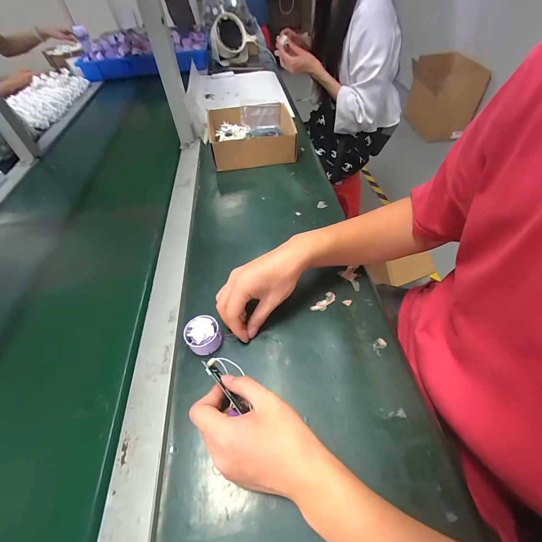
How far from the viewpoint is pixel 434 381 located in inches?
14.74

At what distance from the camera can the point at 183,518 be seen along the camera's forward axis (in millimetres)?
270

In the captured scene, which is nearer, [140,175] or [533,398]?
[533,398]

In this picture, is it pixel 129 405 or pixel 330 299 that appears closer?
pixel 129 405

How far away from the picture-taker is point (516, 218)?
0.828 feet

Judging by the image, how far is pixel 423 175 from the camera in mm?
1986

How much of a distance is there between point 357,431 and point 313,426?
0.158 ft

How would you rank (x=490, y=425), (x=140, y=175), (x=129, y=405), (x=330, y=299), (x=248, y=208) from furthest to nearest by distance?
(x=140, y=175) > (x=248, y=208) > (x=330, y=299) > (x=129, y=405) > (x=490, y=425)

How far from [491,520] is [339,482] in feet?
0.868

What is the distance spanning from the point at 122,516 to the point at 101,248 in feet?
1.942

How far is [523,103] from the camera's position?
238 mm

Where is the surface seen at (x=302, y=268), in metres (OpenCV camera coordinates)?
(0.043, -0.003, 0.375)

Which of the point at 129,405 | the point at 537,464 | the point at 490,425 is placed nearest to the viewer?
the point at 537,464

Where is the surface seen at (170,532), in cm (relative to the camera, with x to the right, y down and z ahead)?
(-9.5, 24.6, 26.4)

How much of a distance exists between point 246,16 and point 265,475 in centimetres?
200.0

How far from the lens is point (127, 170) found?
0.746 metres

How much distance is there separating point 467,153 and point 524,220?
10.2 cm

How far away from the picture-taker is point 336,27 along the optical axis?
0.901 meters

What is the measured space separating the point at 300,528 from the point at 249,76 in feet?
4.385

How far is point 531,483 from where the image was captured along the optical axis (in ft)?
0.781

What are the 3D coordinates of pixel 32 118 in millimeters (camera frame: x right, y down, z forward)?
(-730, -466, 857)

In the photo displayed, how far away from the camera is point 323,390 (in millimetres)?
339

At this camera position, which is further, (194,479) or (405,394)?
(405,394)
